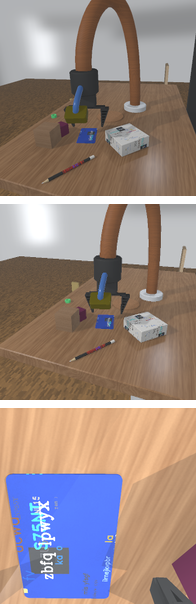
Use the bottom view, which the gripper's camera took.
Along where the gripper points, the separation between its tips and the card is 1.6 inches.
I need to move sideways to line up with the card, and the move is 0.2 inches to the right.
